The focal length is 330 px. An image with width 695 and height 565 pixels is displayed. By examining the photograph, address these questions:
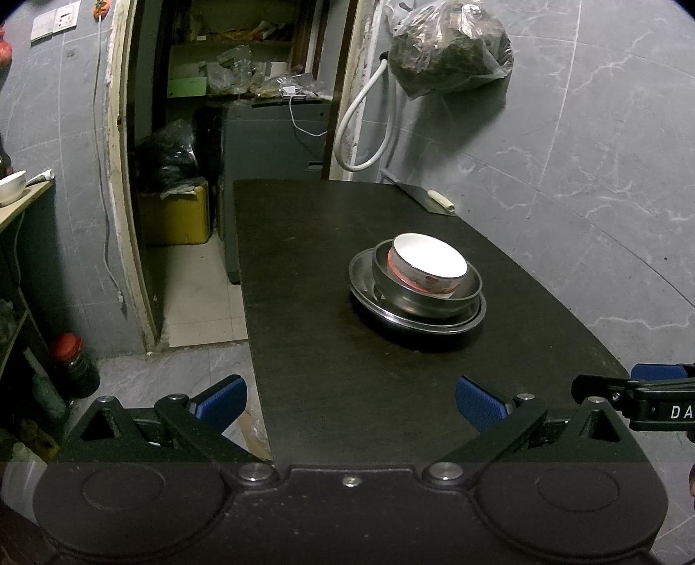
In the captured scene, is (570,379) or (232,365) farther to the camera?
(232,365)

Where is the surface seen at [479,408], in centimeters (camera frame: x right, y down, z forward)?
(5.0, 4.4, 11.6)

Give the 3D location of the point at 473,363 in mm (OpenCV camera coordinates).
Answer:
(126, 67, 318)

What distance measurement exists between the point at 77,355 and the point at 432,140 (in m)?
1.315

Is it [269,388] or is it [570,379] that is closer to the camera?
[269,388]

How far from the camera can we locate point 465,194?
0.667 metres

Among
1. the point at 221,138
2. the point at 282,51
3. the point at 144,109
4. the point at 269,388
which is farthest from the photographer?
the point at 282,51

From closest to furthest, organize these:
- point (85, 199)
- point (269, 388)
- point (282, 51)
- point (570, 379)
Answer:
1. point (269, 388)
2. point (570, 379)
3. point (85, 199)
4. point (282, 51)

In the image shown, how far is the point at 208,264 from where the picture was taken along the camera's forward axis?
1673mm

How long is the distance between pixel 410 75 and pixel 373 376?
1.997ft

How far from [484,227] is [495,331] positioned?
1.093 feet

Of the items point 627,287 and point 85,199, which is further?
point 85,199

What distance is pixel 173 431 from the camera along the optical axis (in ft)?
0.243

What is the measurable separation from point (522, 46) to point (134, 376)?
5.049 feet

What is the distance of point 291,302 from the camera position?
1.160ft

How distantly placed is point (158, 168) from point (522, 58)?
1.739m

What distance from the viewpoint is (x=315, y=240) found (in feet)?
1.574

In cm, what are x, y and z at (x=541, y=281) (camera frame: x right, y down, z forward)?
(33.5, -3.0, 50.5)

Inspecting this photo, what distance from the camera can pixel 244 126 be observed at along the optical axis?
110.5cm

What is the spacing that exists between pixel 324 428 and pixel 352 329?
122 mm

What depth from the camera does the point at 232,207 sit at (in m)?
1.307

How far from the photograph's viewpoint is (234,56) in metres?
1.532

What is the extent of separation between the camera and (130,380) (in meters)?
1.004
